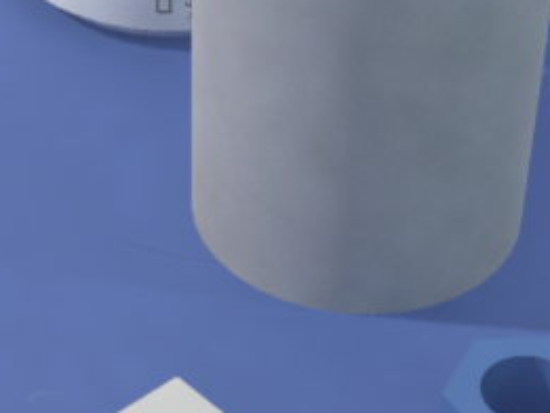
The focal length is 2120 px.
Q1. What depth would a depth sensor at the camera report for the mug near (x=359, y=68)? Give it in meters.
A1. 0.432

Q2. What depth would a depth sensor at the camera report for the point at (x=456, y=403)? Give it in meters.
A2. 0.430

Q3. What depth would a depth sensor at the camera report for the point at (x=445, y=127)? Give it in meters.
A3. 0.445

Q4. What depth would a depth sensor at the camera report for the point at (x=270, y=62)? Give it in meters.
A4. 0.439

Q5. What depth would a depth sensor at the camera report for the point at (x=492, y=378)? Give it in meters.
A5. 0.442

